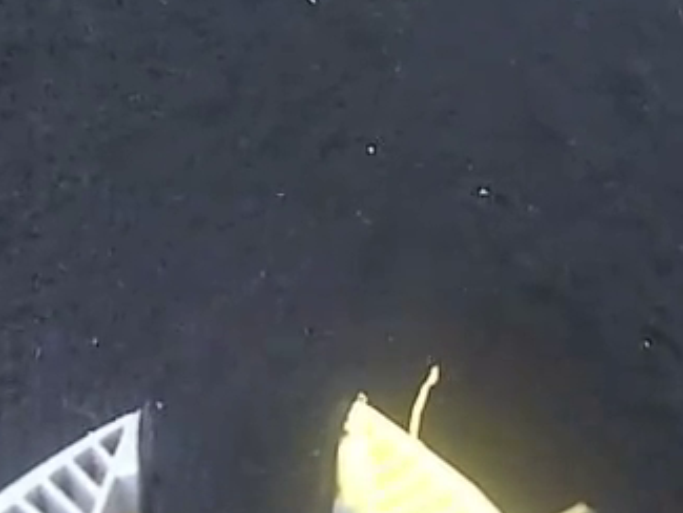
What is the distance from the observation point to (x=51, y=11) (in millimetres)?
215

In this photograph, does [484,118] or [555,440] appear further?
[484,118]

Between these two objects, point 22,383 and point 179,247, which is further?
point 179,247

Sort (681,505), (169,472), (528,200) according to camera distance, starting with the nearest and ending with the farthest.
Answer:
(169,472) → (681,505) → (528,200)

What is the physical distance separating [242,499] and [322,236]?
0.059 metres

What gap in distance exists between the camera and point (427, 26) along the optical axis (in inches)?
9.40

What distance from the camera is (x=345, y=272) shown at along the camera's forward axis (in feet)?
0.658

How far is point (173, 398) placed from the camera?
0.586ft

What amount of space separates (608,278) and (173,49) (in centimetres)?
10.9

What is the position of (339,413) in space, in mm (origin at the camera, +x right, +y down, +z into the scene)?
(0, 30, 185)

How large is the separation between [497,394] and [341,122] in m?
0.070

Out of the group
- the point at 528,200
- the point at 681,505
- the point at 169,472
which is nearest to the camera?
the point at 169,472

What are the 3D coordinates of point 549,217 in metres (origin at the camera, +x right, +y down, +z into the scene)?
(0.046, -0.008, 0.219)

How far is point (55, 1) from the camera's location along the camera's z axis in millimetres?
217

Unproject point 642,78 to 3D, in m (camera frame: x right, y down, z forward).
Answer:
(0.072, -0.043, 0.245)

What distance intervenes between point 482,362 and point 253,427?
0.164 ft

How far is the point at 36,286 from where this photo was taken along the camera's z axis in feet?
0.598

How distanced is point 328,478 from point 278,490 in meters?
0.010

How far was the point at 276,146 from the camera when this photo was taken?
0.212m

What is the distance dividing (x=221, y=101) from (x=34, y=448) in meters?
0.088

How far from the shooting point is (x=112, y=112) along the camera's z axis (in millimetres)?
206

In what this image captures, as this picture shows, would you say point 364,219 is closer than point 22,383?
No

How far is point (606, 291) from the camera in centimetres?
21.3
